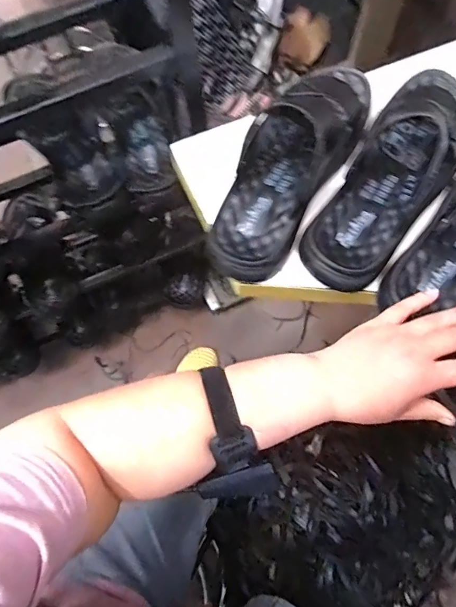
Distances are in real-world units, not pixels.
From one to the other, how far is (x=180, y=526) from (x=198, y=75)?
1.079m

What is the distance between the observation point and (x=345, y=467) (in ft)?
2.590

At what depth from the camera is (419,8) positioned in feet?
3.757

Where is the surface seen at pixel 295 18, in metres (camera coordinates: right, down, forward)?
(0.222, -0.942, 1.393)

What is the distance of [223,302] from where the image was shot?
110.1cm

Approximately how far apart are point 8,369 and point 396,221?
0.947 m

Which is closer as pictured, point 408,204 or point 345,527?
point 408,204

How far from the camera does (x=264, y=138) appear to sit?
474 mm

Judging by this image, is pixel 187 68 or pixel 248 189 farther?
pixel 187 68

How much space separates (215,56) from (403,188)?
89.2 centimetres

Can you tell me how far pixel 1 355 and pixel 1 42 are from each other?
742 mm

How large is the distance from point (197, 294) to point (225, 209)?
0.630m

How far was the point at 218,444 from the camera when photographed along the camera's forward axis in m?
0.325

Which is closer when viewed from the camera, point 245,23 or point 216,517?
point 216,517

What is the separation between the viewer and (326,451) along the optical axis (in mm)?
813

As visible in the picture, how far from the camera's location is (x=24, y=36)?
465mm

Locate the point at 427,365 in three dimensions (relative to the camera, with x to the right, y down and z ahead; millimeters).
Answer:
(160, 49, 331)

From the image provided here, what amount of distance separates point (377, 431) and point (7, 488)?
0.854 m

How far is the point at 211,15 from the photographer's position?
3.337 ft

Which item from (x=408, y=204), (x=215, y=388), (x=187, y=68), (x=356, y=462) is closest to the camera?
(x=215, y=388)

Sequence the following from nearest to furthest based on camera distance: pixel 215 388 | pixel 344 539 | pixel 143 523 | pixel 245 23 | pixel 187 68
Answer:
pixel 215 388
pixel 143 523
pixel 344 539
pixel 187 68
pixel 245 23

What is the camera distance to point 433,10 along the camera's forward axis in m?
1.148

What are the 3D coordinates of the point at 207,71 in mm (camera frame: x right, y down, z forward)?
(-56, -632, 1149)
